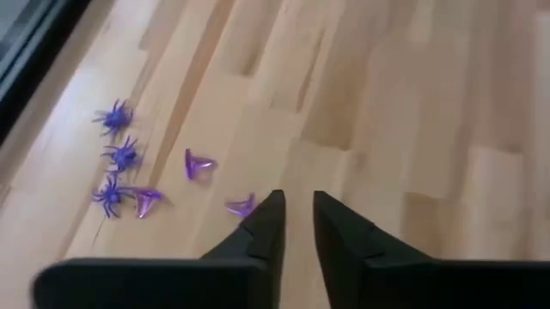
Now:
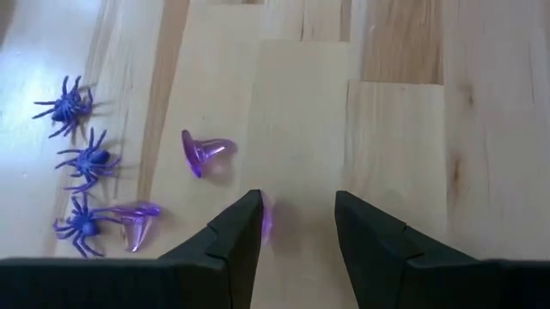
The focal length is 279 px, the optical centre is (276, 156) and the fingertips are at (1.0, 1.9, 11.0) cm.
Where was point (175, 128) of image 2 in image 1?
[181, 146]
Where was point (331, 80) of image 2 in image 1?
[283, 135]
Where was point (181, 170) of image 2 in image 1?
[180, 173]
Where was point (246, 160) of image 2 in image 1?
[222, 174]
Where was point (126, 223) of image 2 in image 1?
[139, 199]
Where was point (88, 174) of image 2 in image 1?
[119, 164]
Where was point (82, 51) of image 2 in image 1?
[130, 84]
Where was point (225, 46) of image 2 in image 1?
[223, 101]
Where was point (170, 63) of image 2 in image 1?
[186, 103]
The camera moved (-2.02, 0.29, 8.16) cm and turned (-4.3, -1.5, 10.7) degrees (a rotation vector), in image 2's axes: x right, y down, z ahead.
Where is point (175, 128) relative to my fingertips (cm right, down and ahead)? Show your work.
Same point in image 1: (181, 146)
Lens distortion: small
Without the rotation = (181, 146) rotated by (4.3, 1.5, -10.7) degrees = (187, 142)
Parallax in y = 142 - 128 = 14 px
Pixels from centre = 142 - 156 = -14 px
Depth = (focal length * move down - pixels from centre * move ahead) / parallax = (279 * 0.29 - (-14) * 8.16) / 14 = (80.91 - (-114.24)) / 14 = 195.15 / 14 = 13.9 cm
Right of the camera = (x - centre x) * depth / focal length = (175 - 276) * 13.9 / 279 = -5.0 cm
Down from the camera = (y - centre y) * depth / focal length = (128 - 156) * 13.9 / 279 = -1.4 cm
From the fingertips = (right, down, depth) - fingertips = (-5.0, -1.4, 13.9) - (1.0, 1.9, 11.0) = (-6.0, -3.3, 2.9) cm
Between the fingers? no
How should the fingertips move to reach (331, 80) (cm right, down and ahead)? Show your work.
Same point in image 1: (283, 135)
Lens distortion: small
Without the rotation = (283, 135) rotated by (4.3, 1.5, -10.7) degrees = (284, 112)
Parallax in x = 284 - 331 = -47 px
Pixels from centre = 284 - 276 = 8 px
Depth = (focal length * move right - pixels from centre * move ahead) / parallax = (279 * (-2.02) - 8 * 8.16) / (-47) = (-563.58 - 65.28) / (-47) = -628.86 / (-47) = 13.4 cm
Right of the camera = (x - centre x) * depth / focal length = (331 - 276) * 13.4 / 279 = 2.6 cm
Down from the camera = (y - centre y) * depth / focal length = (80 - 156) * 13.4 / 279 = -3.7 cm
From the fingertips = (right, down, depth) - fingertips = (2.6, -3.7, 13.4) - (1.0, 1.9, 11.0) = (1.6, -5.6, 2.4) cm
Between the fingers? no
